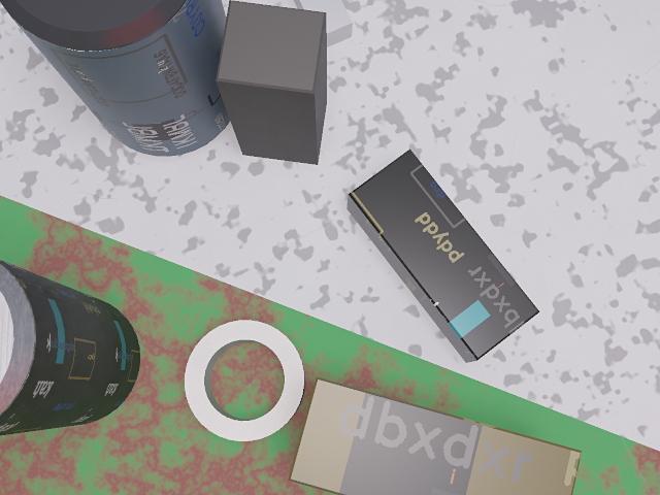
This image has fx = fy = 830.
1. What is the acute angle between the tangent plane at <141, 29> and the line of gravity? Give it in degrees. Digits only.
45
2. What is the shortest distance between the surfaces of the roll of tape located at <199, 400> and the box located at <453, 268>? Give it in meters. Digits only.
0.05
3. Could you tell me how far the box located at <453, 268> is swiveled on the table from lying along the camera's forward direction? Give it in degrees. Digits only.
37
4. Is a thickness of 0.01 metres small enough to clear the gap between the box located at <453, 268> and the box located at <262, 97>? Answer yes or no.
Yes
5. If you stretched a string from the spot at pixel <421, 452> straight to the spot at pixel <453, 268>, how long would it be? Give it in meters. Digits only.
0.08
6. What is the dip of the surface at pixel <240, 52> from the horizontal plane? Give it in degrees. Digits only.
0
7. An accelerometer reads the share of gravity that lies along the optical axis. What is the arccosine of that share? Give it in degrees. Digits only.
10
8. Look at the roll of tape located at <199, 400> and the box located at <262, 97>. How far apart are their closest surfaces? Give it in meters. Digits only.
0.07
